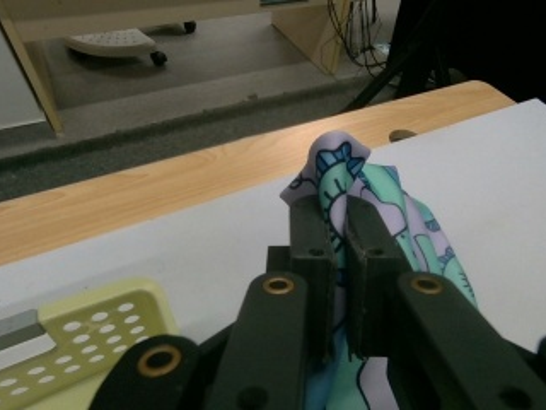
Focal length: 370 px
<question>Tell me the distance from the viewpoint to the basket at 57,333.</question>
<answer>22.0 cm.</answer>
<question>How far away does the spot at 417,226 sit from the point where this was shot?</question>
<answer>13.5 cm.</answer>
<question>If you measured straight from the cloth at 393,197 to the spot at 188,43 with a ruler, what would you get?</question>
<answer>190.9 cm.</answer>
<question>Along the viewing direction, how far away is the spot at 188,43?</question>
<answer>181.7 cm.</answer>
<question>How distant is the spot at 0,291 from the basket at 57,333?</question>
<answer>12.6 cm.</answer>
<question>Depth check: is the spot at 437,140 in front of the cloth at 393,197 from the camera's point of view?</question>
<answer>No.</answer>
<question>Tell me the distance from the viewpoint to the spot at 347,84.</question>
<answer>169.7 cm.</answer>
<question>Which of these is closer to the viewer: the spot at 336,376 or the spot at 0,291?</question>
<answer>The spot at 336,376.</answer>
